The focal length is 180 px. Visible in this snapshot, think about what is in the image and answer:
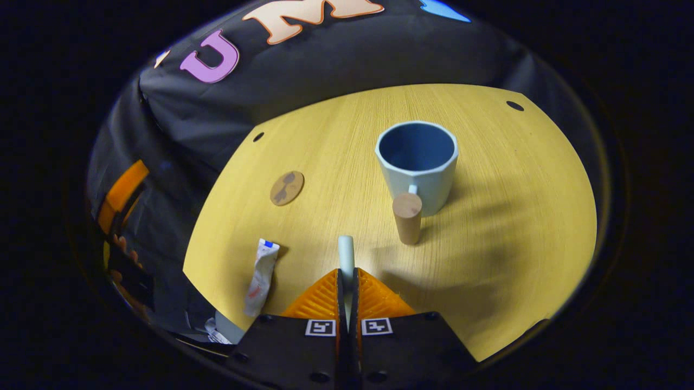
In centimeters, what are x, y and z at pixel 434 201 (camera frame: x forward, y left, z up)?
(16.4, -8.9, -0.3)

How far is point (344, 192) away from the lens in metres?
0.262

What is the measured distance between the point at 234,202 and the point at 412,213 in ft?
1.352

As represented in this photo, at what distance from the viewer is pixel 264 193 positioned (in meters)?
0.334

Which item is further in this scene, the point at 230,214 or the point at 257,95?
the point at 257,95

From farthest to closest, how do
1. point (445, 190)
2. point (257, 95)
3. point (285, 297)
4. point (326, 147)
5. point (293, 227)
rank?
point (257, 95), point (326, 147), point (293, 227), point (285, 297), point (445, 190)

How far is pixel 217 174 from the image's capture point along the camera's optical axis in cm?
74.3

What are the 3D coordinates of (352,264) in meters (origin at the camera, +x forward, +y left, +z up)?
(0.137, -0.004, -0.062)

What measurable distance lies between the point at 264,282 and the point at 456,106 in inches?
21.02

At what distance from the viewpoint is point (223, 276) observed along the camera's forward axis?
0.835ft

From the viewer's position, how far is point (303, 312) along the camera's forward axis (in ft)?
0.255

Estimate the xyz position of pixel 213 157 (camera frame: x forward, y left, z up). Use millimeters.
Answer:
(651, 669, 237)

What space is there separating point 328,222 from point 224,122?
27.16 inches

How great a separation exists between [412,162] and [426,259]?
13.3 centimetres

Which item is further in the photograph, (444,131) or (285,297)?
(285,297)

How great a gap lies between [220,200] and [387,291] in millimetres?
504

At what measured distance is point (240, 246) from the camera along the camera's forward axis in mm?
280

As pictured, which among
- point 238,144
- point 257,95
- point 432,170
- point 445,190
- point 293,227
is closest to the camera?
point 432,170

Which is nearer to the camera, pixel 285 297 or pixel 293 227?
pixel 285 297

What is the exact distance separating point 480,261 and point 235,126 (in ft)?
2.850

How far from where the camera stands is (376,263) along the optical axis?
7.43 inches

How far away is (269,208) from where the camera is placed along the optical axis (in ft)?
0.997

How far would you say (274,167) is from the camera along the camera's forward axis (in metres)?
0.372
